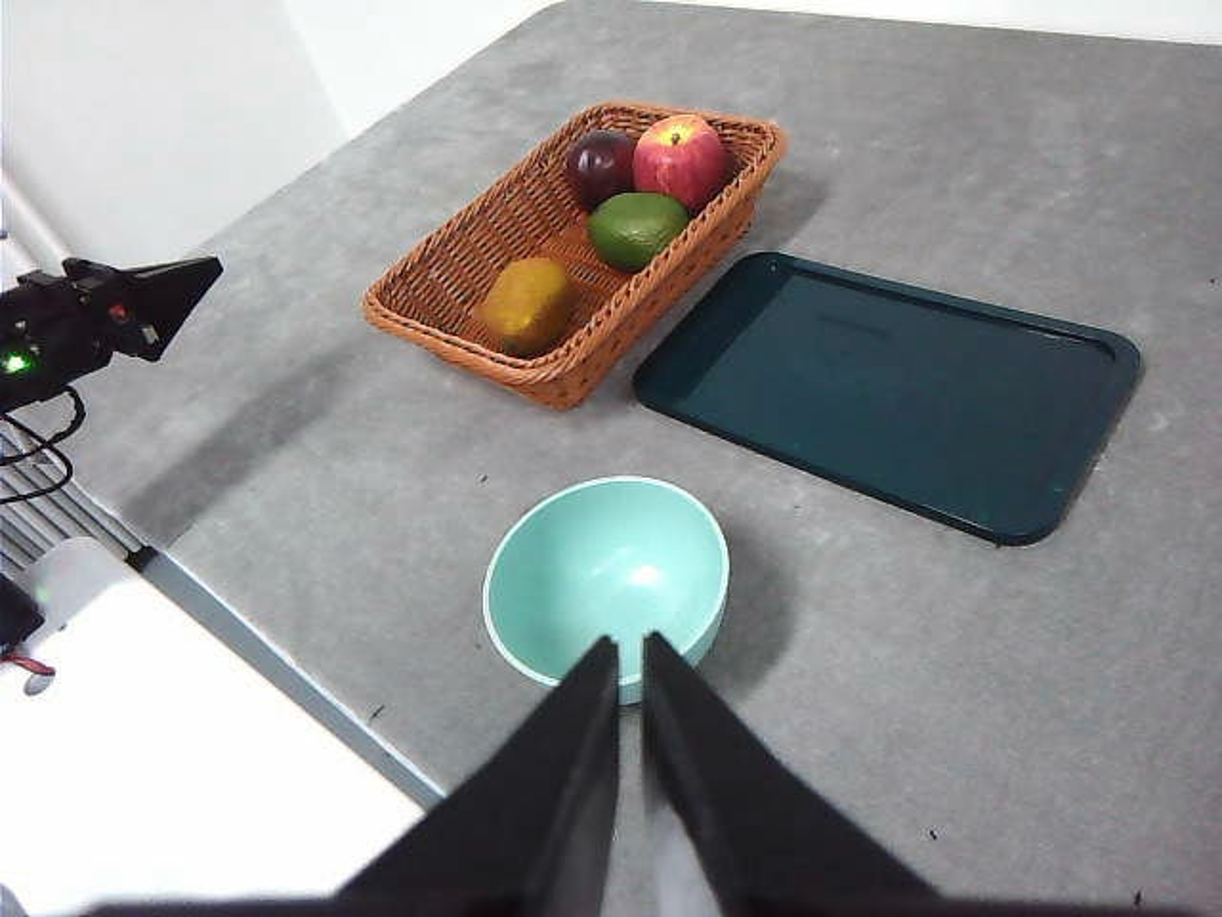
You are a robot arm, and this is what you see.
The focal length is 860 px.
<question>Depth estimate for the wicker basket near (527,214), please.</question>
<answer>Looks like 67.8cm.</answer>
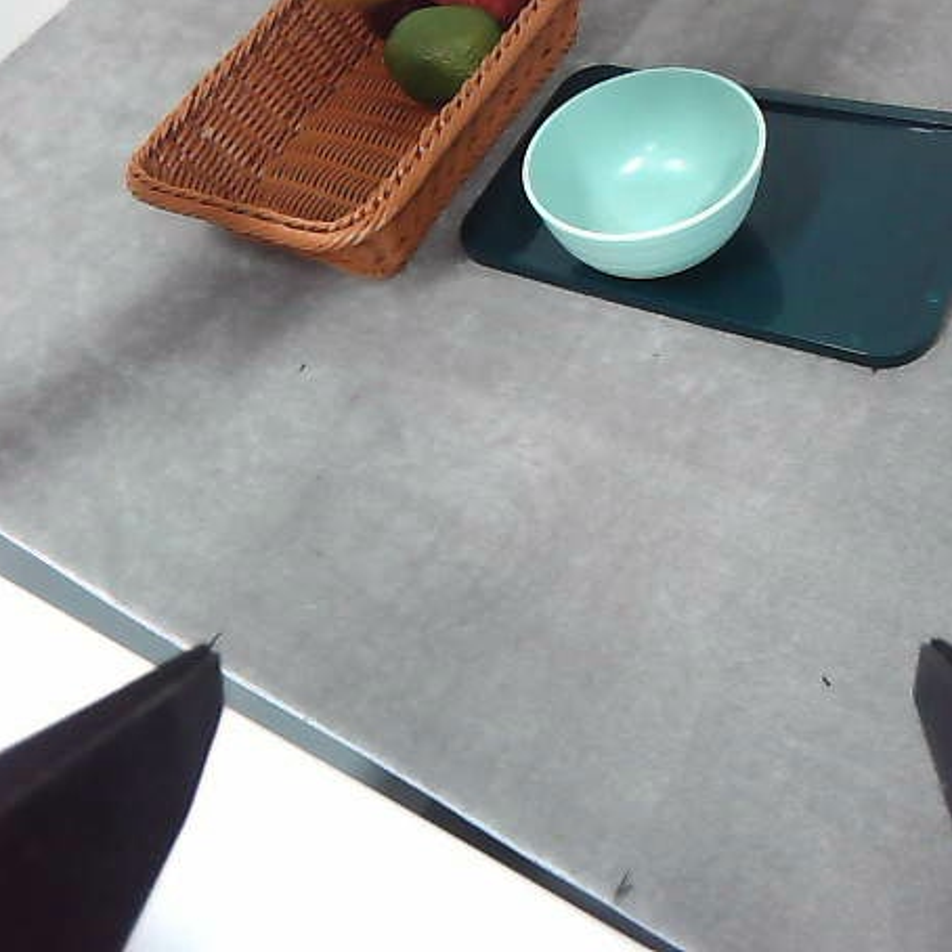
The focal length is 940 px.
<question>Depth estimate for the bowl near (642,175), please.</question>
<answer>Looks like 51.4cm.</answer>
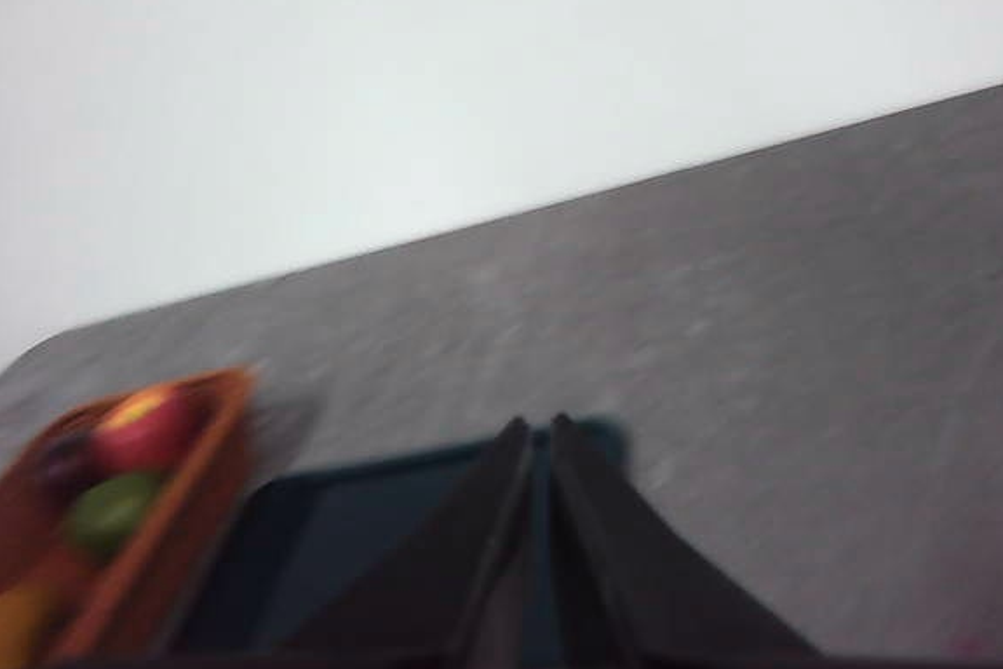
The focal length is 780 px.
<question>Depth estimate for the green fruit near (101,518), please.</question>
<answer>Looks like 49.3cm.</answer>
